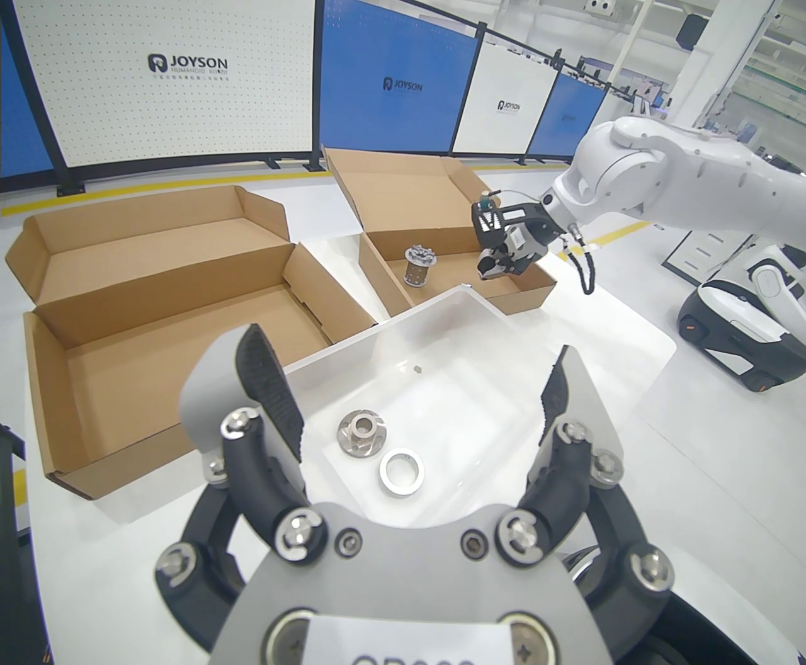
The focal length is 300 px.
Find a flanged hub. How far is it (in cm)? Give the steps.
Pixel: (360, 431)
Edges: (354, 457), (369, 410)
Apparent size = √((369 − 354)² + (457 − 410)²) = 49 px
Physical size ≈ 5.5 cm
Distance from the camera = focal length × physical size / apparent size = 300 × 5.5 / 49 = 33.7 cm
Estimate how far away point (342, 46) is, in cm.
152.1
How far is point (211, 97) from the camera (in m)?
1.405
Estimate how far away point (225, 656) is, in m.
0.047
